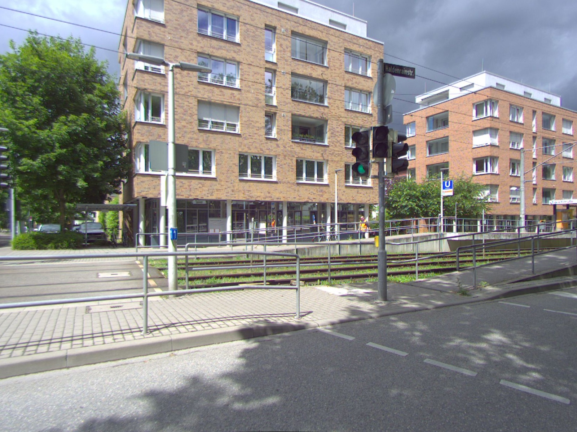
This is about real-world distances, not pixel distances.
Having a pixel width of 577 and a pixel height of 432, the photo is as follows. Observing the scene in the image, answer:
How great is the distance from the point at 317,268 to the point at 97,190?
17.3 m

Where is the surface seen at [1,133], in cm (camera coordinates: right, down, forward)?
(-1404, -388, 1704)

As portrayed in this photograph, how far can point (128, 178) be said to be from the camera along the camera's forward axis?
2210cm

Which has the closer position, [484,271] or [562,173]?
[484,271]

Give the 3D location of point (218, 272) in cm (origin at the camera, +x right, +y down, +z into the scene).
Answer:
(-188, 147, 951)

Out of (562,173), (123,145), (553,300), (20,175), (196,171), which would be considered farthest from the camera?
(562,173)

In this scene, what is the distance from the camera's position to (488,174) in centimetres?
3619

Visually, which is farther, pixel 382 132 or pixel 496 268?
pixel 496 268

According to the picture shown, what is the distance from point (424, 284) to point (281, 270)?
409 cm

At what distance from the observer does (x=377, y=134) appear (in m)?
6.24

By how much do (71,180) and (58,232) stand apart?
120 inches

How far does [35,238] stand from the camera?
707 inches

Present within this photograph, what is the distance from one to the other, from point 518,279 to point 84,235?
21.6m

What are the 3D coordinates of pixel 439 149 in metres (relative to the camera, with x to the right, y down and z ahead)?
(18.10, -7.70, 43.30)

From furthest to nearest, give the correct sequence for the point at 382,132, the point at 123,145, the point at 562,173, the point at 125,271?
the point at 562,173 > the point at 123,145 > the point at 125,271 > the point at 382,132

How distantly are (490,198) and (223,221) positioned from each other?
83.3 feet

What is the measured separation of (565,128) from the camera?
45053 millimetres

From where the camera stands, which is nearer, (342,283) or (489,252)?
(342,283)

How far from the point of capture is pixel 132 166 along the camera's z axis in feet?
68.4

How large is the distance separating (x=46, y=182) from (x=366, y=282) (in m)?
16.9

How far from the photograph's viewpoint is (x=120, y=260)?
11.8m

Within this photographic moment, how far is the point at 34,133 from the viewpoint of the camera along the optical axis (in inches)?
652

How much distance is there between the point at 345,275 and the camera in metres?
9.83
